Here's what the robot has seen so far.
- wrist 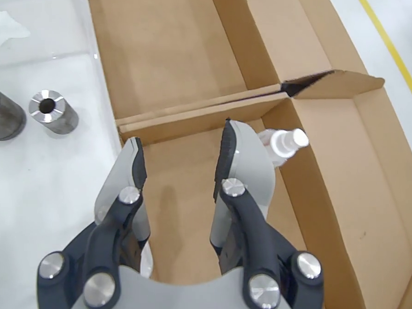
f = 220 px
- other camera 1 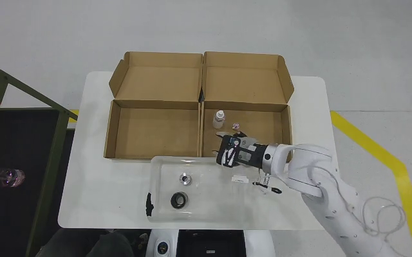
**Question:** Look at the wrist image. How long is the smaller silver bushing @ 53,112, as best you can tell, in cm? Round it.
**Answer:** Approximately 6 centimeters

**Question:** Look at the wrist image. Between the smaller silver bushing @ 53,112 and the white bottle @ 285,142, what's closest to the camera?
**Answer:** The white bottle

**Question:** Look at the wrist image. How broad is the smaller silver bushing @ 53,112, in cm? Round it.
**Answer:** Approximately 4 centimeters

